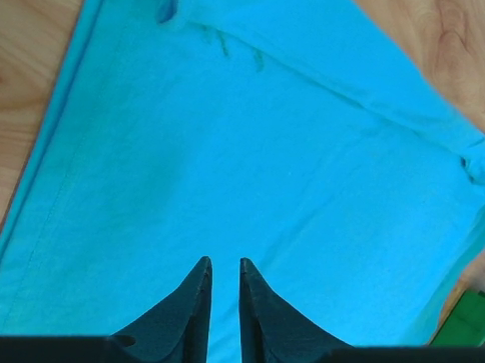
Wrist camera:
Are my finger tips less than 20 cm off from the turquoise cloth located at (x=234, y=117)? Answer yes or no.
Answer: yes
